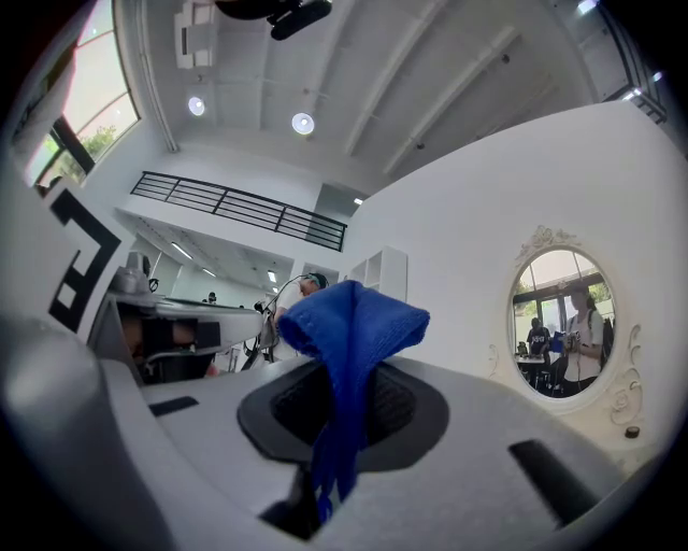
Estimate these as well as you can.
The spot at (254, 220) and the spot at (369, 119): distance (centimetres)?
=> ~392 cm
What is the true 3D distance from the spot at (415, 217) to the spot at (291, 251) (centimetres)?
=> About 262 cm, straight-line.
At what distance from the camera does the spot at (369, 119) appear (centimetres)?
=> Somewhere near 336 cm.
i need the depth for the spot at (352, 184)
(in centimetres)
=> I'd estimate 455 cm.
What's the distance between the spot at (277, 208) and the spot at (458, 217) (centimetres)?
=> About 380 cm apart.
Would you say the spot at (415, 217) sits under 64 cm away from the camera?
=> No.
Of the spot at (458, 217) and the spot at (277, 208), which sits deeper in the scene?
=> That's the spot at (277, 208).
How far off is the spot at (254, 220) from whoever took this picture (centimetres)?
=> Depth: 335 cm.
